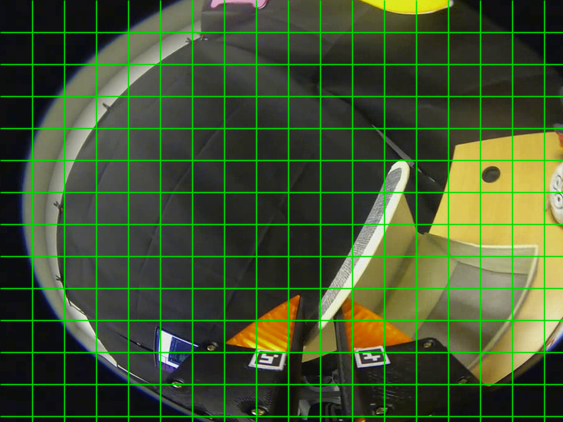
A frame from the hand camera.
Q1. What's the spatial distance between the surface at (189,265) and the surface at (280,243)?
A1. The direct distance between the surface at (189,265) and the surface at (280,243) works out to 0.353 metres.

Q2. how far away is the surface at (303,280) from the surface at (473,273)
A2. The straight-line distance between the surface at (473,273) and the surface at (303,280) is 0.589 metres.

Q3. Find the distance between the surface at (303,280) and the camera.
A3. From the viewpoint of this photo, the surface at (303,280) is 0.724 metres away.

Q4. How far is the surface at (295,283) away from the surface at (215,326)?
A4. Between the surface at (295,283) and the surface at (215,326), the distance is 0.410 metres.

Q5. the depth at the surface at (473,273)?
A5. From the viewpoint of this photo, the surface at (473,273) is 0.232 metres away.

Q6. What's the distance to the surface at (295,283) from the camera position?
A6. In this image, the depth of the surface at (295,283) is roughly 0.721 metres.

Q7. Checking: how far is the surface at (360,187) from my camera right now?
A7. The surface at (360,187) is at a depth of 0.734 metres.

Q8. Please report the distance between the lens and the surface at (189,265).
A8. Seen from the camera, the surface at (189,265) lies at a depth of 0.660 metres.

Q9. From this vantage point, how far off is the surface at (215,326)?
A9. The distance between the lens and the surface at (215,326) is 0.680 metres.

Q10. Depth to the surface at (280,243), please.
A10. The surface at (280,243) appears at a camera distance of 0.709 metres.

